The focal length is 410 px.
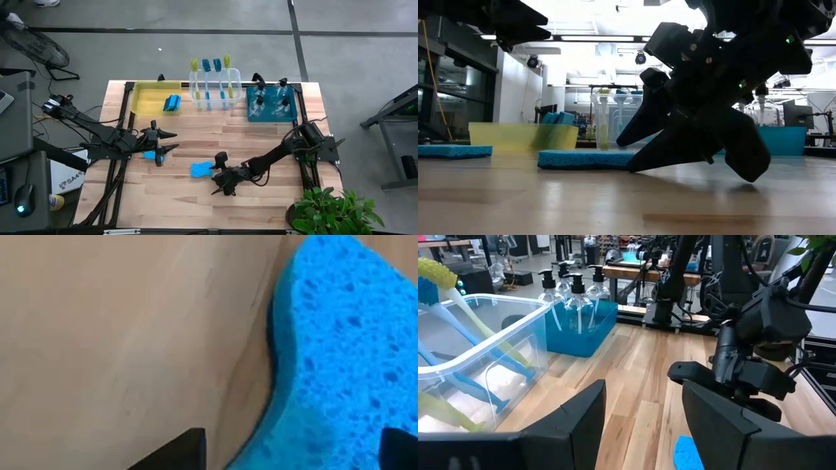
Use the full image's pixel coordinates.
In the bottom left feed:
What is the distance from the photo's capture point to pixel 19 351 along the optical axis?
0.348ft

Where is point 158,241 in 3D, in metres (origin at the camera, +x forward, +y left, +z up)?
(0.139, 0.016, 0.036)

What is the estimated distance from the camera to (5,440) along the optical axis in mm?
96

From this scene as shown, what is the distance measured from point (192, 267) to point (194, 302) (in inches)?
0.54

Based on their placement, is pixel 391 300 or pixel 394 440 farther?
pixel 391 300

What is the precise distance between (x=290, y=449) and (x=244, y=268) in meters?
0.072

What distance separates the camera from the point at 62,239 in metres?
0.125

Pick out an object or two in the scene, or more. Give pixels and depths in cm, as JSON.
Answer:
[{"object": "bright-blue sponge", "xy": [355, 398], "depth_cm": 12.1}]

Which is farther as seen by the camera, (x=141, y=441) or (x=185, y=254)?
(x=185, y=254)

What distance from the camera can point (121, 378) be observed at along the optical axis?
11.3cm

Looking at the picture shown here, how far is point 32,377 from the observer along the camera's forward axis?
0.105m

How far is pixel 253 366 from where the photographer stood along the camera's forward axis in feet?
0.431

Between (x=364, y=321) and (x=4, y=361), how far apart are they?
10.9 centimetres

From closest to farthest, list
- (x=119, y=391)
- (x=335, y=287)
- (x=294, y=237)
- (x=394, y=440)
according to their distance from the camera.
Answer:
(x=394, y=440)
(x=119, y=391)
(x=335, y=287)
(x=294, y=237)

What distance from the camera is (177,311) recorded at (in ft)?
0.424

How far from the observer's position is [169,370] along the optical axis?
120 millimetres

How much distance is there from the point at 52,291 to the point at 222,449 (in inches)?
2.49

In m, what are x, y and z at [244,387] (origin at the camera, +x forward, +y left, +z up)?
(0.127, -0.012, -0.011)
